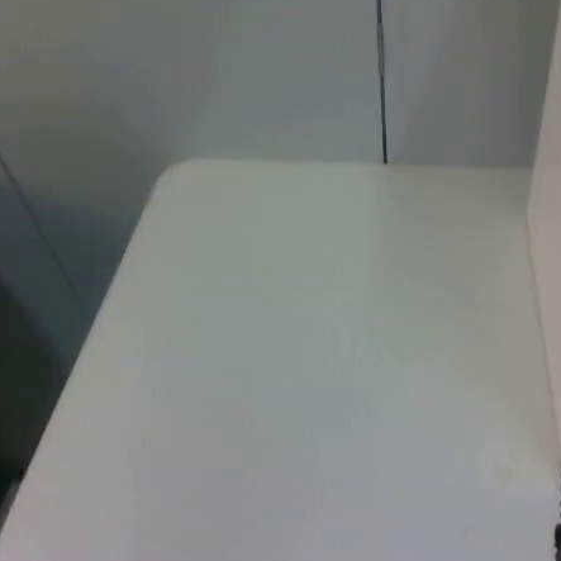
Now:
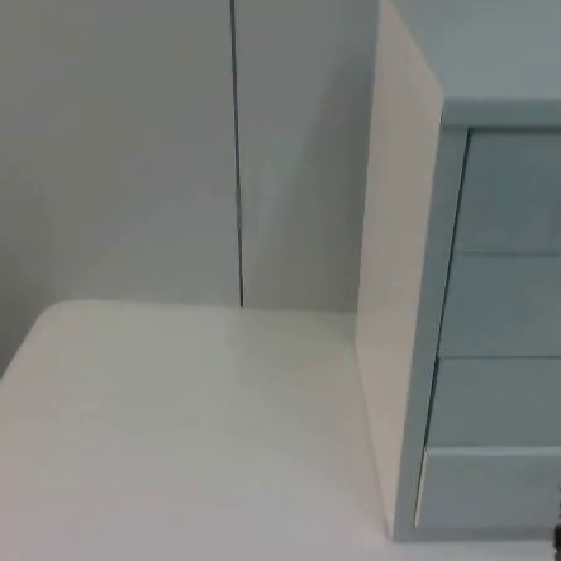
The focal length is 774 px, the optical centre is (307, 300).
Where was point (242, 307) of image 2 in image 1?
[386, 164]
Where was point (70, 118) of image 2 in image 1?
out of view
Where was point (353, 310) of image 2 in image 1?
[529, 166]
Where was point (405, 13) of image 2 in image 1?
out of view
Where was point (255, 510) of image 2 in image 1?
[403, 450]
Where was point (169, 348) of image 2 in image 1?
[301, 224]
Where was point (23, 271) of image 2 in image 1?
[133, 130]
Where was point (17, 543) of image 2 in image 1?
[146, 481]
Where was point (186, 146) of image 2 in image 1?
out of view
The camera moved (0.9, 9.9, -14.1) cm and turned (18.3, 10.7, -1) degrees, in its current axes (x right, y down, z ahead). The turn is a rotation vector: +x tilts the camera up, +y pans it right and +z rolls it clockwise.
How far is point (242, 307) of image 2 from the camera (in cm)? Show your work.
Match in image 1: (386, 164)
Lens distortion: small
With the camera's turn undone = (386, 164) rotated by (-18.3, -10.7, 1) degrees = (240, 414)
Disparity in y = 414 − 307 = 107 px
Pixels from centre = 414 − 300 = 114 px
Depth = (focal length × move down − pixels from centre × move ahead) / disparity = (774 × 9.9 − 114 × (-14.1)) / 107 = (7662.6 − (-1607.4)) / 107 = 9270 / 107 = 86.6 cm
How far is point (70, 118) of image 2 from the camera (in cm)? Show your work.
Match in image 1: out of view, so can't triangulate
Depth by eye ≈ 74.6 cm
